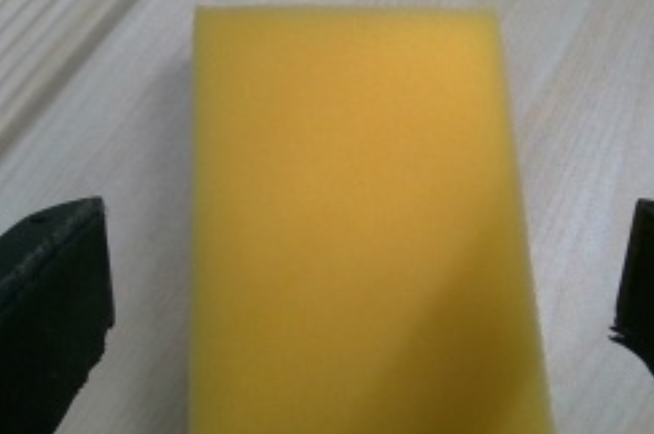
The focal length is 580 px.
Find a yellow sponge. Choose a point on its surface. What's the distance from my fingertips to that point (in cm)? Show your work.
Where the fingertips would meet: at (363, 223), depth ≈ 11.4 cm
Yellow sponge: at (371, 405), depth ≈ 10.9 cm
Forward = object depth − fingertip depth = 10.9 − 11.4 = -0.5 cm
Right of the fingertips ≈ 0.1 cm
Down from the fingertips ≈ 3.4 cm
Distance = √(forward² + right² + down²) = √((-0.5)² + 0.1² + 3.4²) = 3.4 cm
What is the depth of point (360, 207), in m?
0.12
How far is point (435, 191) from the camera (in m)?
0.12
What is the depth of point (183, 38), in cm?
15.8
